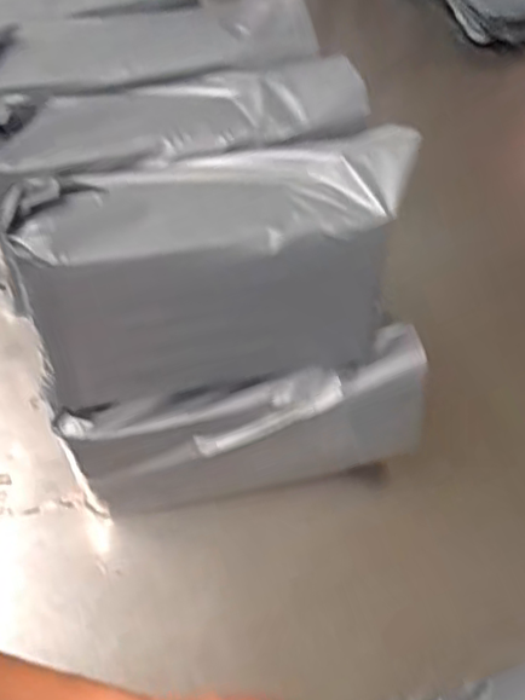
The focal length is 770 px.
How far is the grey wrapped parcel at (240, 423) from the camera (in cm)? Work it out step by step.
Edge pixels: (74, 470), (428, 371)
Real size ≈ 29.1 cm
Size in the image = √((428 - 74)² + (470 - 371)²) = 368 px
Depth = focal length × real size / size in the image = 770 × 29.1 / 368 = 60.9 cm
